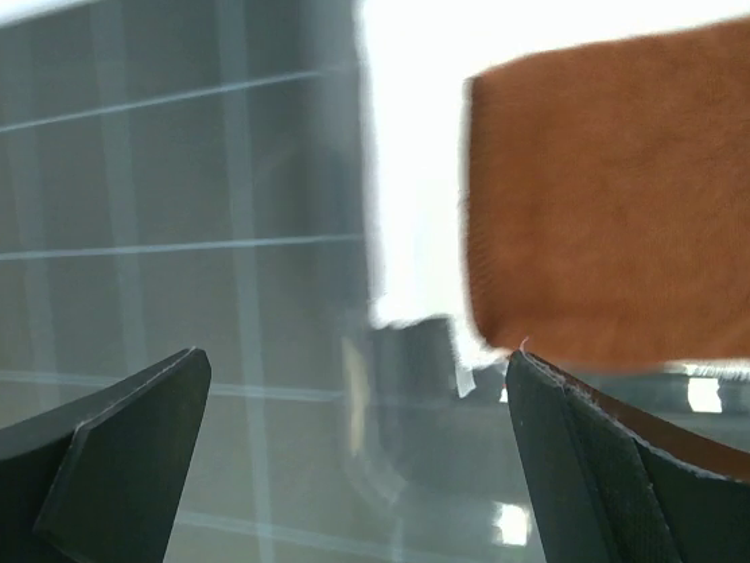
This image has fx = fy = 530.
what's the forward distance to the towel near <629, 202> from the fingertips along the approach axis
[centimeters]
The towel near <629, 202>: 10.9cm.
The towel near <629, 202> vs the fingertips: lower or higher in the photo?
In the photo, the towel near <629, 202> appears higher than the fingertips.
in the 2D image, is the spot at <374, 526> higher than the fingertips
No.
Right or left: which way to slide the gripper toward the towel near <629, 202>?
For the towel near <629, 202>, it's right.
